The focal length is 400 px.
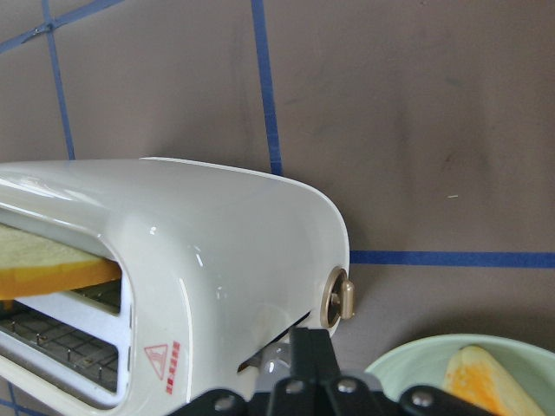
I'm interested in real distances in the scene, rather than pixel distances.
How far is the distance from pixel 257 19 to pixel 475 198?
0.200 meters

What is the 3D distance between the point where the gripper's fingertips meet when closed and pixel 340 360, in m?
0.173

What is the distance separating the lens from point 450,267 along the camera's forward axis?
0.870ft

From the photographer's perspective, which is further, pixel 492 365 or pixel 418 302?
pixel 418 302

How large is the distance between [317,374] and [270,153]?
213 mm

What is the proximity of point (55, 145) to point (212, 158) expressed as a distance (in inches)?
8.29

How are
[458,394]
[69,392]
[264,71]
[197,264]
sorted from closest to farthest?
[197,264]
[69,392]
[458,394]
[264,71]

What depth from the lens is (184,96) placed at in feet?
1.122

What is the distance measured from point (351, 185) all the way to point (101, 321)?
0.181 m

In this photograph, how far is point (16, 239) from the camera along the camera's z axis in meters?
0.189

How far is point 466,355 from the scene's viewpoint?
0.827 feet

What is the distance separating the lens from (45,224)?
196 millimetres

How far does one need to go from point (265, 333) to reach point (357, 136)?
6.22 inches

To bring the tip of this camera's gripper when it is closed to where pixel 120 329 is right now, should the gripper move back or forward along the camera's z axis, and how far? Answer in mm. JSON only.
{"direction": "forward", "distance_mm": 21}

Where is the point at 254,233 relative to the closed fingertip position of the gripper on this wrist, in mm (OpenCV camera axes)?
(-24, -47, 27)

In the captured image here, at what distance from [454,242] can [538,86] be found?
104mm

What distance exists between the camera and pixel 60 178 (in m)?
0.200

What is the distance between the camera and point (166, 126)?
357 mm

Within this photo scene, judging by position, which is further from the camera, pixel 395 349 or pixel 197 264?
pixel 395 349

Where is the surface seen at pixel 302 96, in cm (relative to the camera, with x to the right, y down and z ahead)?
(1.4, -7.9, 29.3)

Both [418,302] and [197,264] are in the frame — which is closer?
[197,264]

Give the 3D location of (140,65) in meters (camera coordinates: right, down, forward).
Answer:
(-0.128, -0.125, 0.358)

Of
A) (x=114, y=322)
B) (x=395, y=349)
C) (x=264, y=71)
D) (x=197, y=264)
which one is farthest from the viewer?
(x=264, y=71)

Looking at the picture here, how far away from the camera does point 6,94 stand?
1.505ft

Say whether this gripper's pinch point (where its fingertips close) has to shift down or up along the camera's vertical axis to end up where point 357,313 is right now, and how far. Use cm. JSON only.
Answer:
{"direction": "down", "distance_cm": 2.1}

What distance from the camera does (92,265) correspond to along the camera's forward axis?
0.600 feet

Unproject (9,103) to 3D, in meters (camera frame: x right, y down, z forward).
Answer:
(-0.315, -0.117, 0.459)
